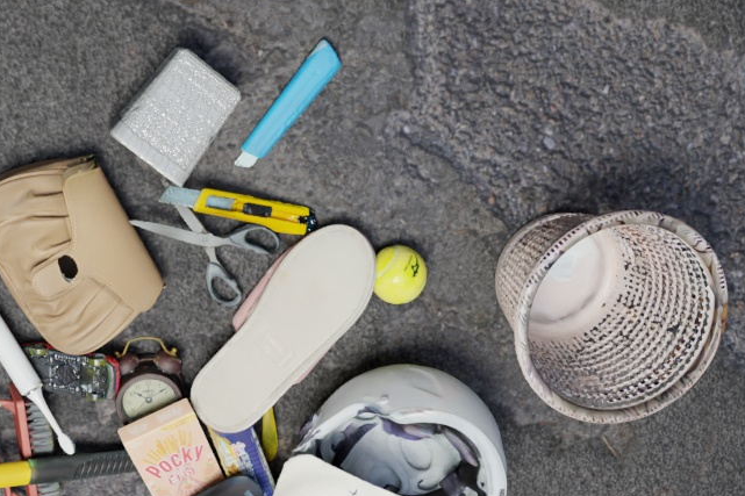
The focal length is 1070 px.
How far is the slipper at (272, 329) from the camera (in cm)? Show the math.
Opposite edges: (365, 237), (201, 421)
True span across the line of sight ≈ 27.5 cm
Apparent span = sqrt((365 - 201)^2 + (421 - 237)^2) = 246 px
Distance = focal length * true span / apparent span = 1070 * 27.5 / 246 = 119.6 cm
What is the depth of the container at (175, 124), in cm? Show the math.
Opposite edges: (213, 69), (142, 161)
True span across the line of sight ≈ 11.9 cm
Apparent span = sqrt((213 - 142)^2 + (161 - 69)^2) = 116 px
Distance = focal length * true span / apparent span = 1070 * 11.9 / 116 = 109.8 cm
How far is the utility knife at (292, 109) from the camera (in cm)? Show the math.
Opposite edges: (334, 48), (240, 167)
True span across the line of sight ≈ 16.2 cm
Apparent span = sqrt((334 - 240)^2 + (167 - 48)^2) = 152 px
Distance = focal length * true span / apparent span = 1070 * 16.2 / 152 = 114.0 cm
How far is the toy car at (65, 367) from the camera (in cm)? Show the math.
Opposite edges: (23, 349), (119, 367)
True span across the line of sight ≈ 10.7 cm
Apparent span = sqrt((119 - 23)^2 + (367 - 349)^2) = 98 px
Distance = focal length * true span / apparent span = 1070 * 10.7 / 98 = 116.8 cm
